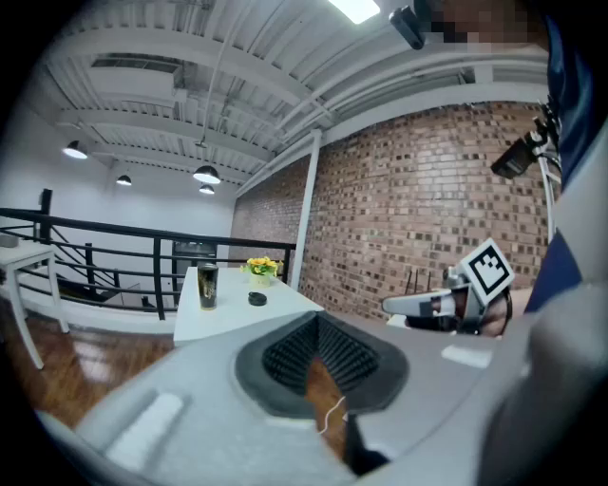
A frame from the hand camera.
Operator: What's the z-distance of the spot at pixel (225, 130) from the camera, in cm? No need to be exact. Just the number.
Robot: 209
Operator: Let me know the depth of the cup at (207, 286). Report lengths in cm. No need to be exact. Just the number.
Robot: 45
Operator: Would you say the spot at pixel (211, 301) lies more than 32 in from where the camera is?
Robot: No
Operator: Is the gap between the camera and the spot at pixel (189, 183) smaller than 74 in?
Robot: No
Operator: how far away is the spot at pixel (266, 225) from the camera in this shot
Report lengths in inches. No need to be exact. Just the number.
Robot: 107
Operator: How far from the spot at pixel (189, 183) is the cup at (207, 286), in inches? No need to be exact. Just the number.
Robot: 227
